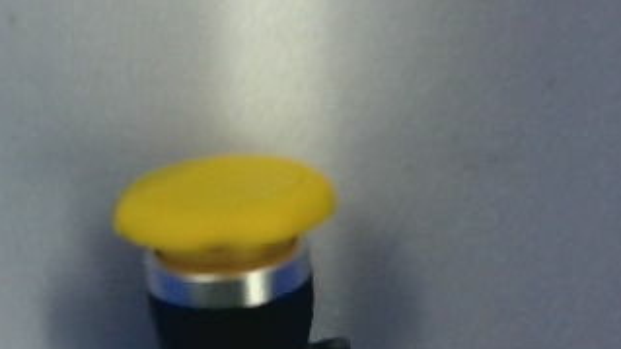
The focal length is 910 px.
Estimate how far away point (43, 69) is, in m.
0.18
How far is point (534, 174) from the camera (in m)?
0.17
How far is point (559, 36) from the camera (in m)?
0.17
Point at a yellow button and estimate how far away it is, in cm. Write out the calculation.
Location: (219, 213)
Endpoints: (115, 212), (331, 212)
Size in the image = 331 - 115 = 216 px
Actual size ≈ 3.7 cm
Depth = focal length × actual size / size in the image = 910 × 3.7 / 216 = 15.6 cm
